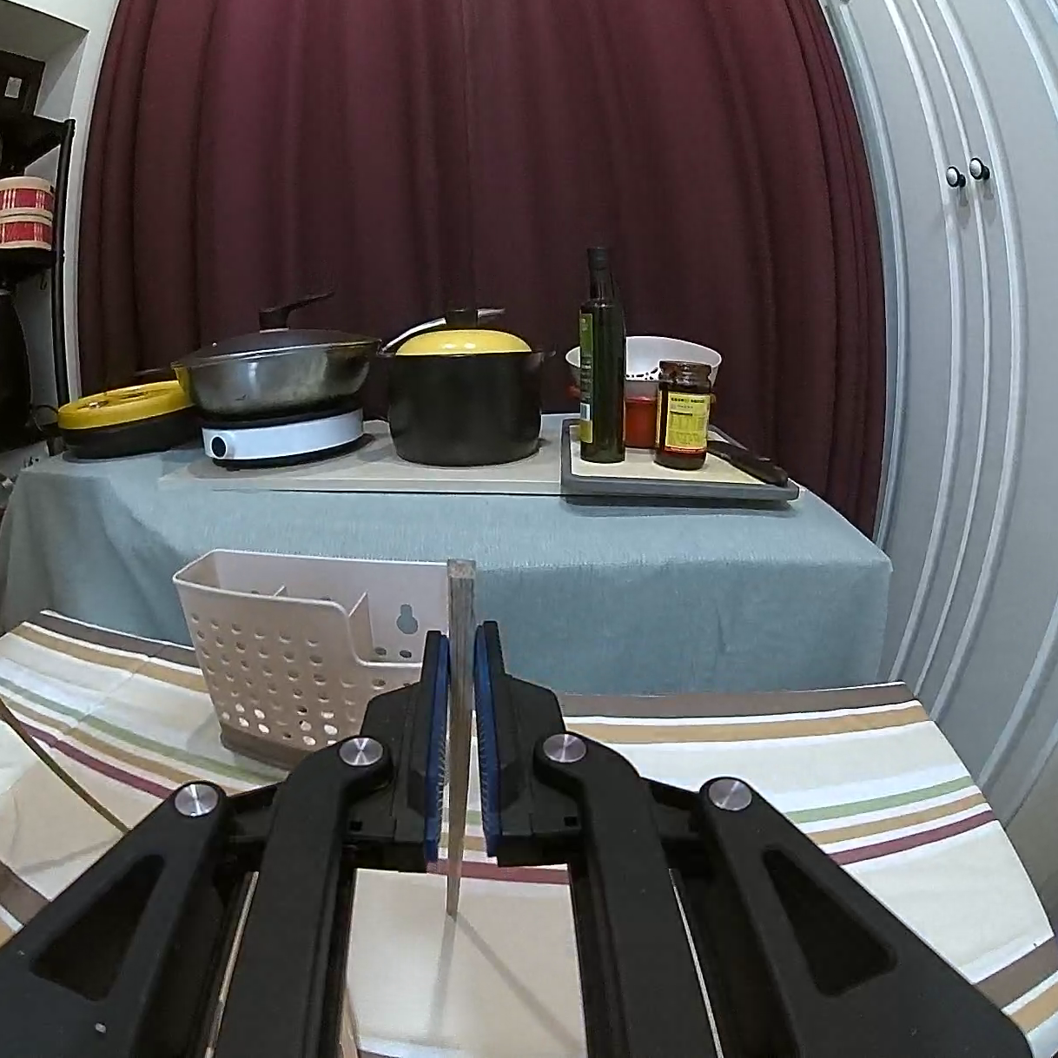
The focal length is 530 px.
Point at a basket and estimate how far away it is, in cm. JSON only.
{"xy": [296, 640], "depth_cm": 30.7}
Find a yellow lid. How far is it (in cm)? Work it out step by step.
Pixel: (441, 342)
Endpoints: (404, 342), (524, 340)
Size in pixels = √((524 − 404)² + (342 − 340)²) = 120 px
True size ≈ 15.9 cm
Depth = focal length × true size ÷ size in pixels = 530 × 15.9 ÷ 120 = 70.2 cm
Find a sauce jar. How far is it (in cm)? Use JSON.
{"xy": [682, 389], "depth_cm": 57.9}
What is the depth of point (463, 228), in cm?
94.4
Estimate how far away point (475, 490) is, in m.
0.63
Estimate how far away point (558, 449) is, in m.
0.76
